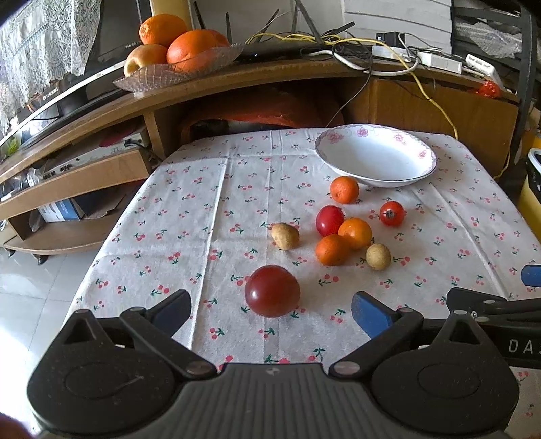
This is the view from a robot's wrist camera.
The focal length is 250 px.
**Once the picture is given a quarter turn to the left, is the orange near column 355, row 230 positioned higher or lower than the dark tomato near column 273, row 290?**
higher

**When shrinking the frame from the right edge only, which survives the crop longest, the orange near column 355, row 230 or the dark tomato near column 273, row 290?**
the dark tomato

